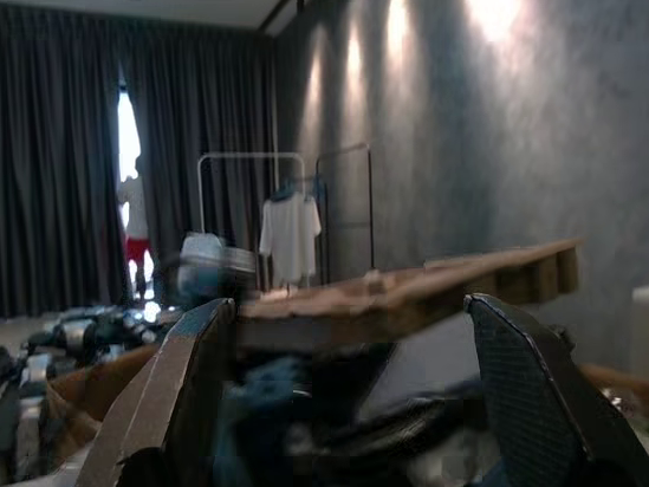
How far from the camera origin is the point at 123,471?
0.207 ft

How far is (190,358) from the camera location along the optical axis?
7.9 centimetres

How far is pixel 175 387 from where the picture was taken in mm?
75

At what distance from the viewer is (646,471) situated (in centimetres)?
6.4

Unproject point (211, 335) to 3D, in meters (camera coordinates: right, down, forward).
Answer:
(-0.020, 0.016, 0.085)

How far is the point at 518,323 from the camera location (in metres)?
0.090

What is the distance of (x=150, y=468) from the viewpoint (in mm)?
66

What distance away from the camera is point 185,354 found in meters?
0.080

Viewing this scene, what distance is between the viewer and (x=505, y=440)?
0.088 meters

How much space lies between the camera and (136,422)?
0.068 metres
